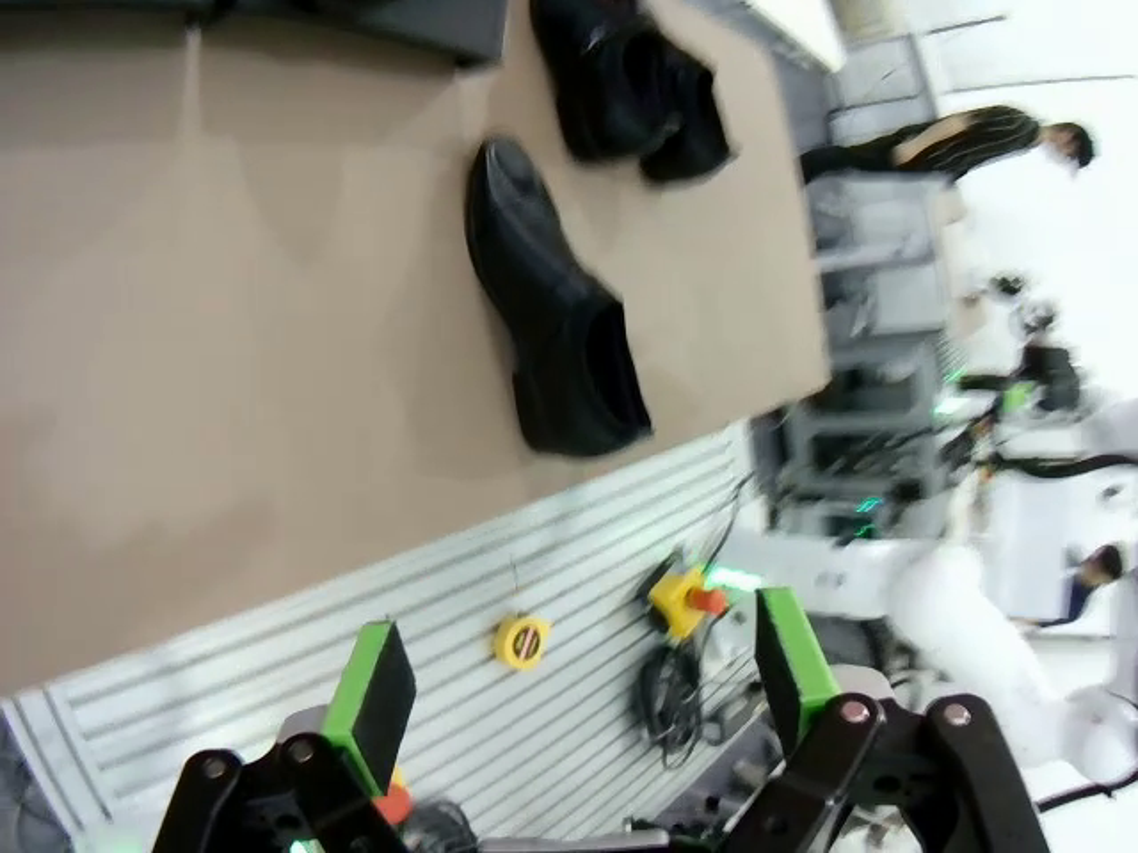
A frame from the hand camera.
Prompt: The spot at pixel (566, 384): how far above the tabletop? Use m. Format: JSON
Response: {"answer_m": 0.070}

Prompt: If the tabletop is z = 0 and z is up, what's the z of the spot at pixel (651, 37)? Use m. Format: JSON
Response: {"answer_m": 0.093}

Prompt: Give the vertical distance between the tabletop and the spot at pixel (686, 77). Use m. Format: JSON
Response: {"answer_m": 0.081}

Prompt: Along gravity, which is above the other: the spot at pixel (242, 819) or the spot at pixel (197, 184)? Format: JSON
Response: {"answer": "spot at pixel (242, 819)"}

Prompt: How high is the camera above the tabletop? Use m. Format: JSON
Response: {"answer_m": 0.392}

